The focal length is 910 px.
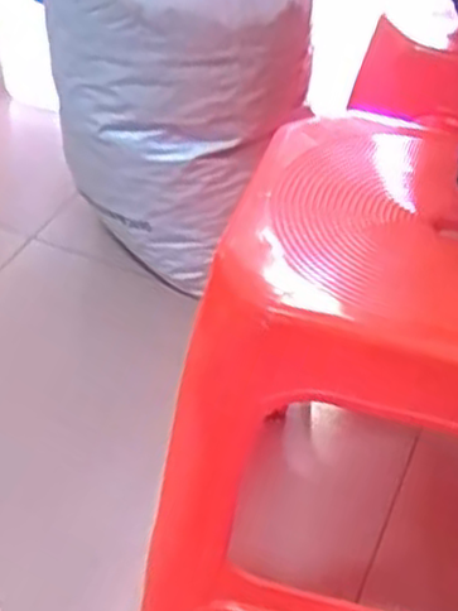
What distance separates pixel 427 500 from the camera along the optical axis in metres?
1.043

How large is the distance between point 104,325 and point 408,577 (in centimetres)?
56.5

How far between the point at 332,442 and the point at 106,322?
0.428m

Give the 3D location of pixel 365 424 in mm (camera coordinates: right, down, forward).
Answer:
(158, 138, 1050)

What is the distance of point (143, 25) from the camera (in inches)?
37.16

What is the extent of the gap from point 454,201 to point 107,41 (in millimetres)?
485

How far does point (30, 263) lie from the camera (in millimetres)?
1376

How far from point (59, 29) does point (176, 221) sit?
25.4 cm

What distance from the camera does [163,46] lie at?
3.130ft

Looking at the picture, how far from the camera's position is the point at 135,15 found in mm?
937

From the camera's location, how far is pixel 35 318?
4.629 feet

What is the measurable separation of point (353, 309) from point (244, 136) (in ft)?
1.637

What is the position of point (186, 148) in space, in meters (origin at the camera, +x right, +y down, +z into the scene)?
(-0.047, -0.175, 1.023)

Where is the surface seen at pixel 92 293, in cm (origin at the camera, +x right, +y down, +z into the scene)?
(-19.3, -1.8, 133.8)

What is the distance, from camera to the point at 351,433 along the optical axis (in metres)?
1.065

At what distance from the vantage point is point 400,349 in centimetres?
56.6

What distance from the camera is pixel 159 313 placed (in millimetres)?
1275

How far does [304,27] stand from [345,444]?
485mm
